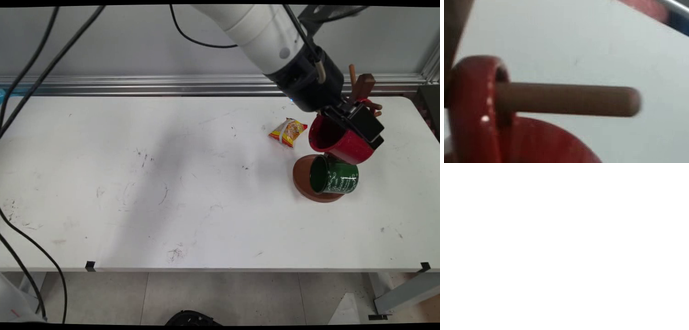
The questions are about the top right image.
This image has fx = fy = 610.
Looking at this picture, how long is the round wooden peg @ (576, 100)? 4.6 centimeters.
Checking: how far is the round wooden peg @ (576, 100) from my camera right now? 19.0 centimeters.
